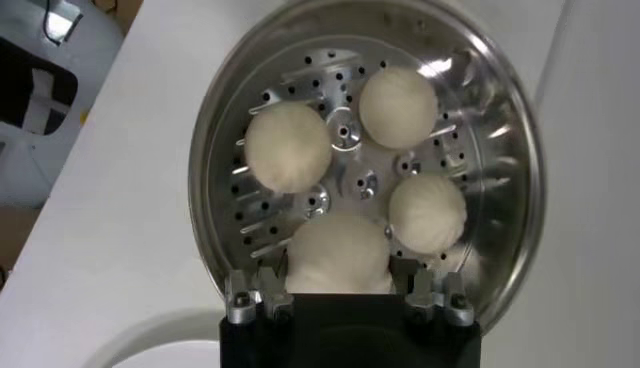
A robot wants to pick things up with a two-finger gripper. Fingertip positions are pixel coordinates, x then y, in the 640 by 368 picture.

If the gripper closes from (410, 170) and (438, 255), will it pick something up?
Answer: Yes

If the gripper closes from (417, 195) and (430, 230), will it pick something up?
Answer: No

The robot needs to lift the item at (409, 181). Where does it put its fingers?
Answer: [[423, 166], [426, 258]]

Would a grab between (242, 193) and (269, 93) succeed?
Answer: No

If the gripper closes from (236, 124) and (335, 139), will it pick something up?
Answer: No

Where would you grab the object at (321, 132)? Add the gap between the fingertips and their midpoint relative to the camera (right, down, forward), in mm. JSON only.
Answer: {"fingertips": [[236, 154], [333, 143]], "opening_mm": 84, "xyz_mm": [-32, -32, 283]}

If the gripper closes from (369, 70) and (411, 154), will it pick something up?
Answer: Yes

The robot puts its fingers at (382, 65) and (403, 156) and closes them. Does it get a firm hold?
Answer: Yes

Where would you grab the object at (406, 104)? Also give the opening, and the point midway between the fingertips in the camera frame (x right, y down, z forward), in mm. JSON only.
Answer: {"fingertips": [[370, 69], [415, 152]], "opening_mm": 90, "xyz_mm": [67, -71, 314]}

